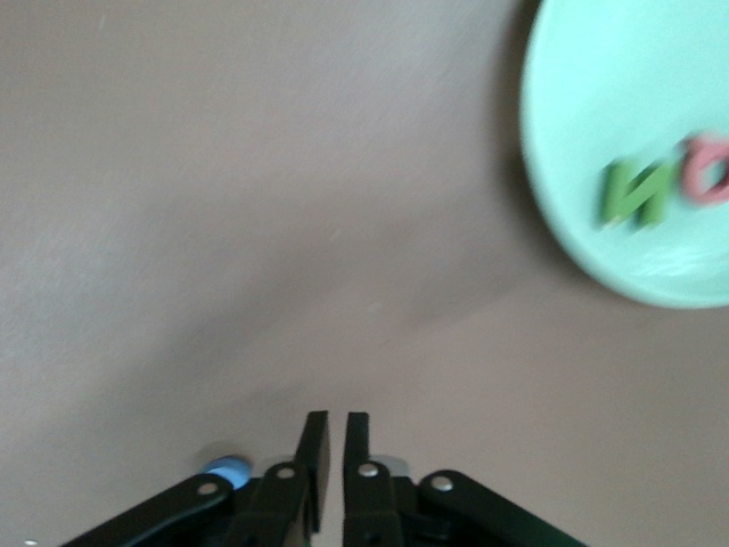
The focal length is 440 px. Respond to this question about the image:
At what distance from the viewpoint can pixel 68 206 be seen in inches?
7.90

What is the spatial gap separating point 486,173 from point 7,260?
9.06 inches

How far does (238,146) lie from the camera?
0.20 meters

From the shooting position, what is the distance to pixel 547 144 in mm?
190

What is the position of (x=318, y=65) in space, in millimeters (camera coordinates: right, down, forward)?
(-22, -93, 193)

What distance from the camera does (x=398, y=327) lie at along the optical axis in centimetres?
23.0

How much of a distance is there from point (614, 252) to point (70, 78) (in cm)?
26.3

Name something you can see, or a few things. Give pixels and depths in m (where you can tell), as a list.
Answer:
- red letter (712, 171): 0.216 m
- small blue letter (226, 467)
- mint green plate (637, 103): 0.206 m

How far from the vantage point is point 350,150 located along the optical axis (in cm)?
20.4

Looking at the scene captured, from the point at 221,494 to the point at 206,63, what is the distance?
0.560 ft

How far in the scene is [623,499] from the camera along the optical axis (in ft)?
0.90

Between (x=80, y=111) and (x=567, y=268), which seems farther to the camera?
(x=567, y=268)

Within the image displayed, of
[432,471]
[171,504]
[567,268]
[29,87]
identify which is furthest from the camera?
[432,471]

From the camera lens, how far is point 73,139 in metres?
0.19

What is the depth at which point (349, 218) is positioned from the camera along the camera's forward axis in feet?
0.70

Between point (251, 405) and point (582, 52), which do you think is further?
point (251, 405)

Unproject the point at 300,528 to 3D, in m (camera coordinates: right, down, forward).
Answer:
(-0.016, 0.060, 0.103)

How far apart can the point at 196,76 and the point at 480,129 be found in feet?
0.42
